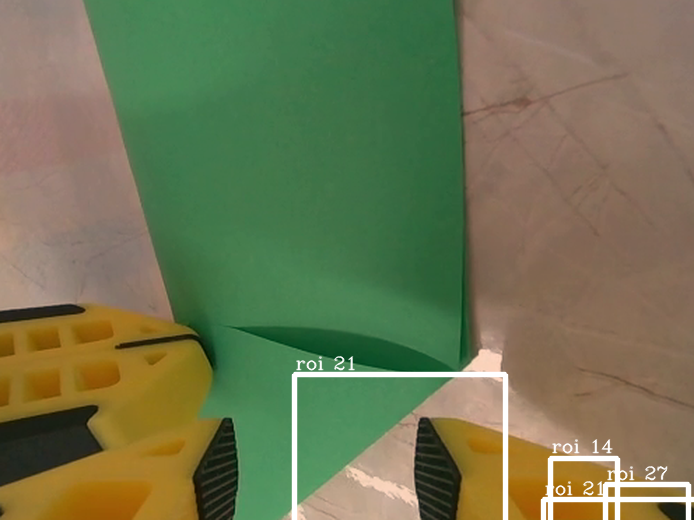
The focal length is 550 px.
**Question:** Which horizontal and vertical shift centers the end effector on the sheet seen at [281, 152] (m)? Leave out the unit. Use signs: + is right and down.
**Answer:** [-0.009, -0.037]

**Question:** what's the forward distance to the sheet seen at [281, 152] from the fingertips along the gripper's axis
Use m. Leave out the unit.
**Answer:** 0.047

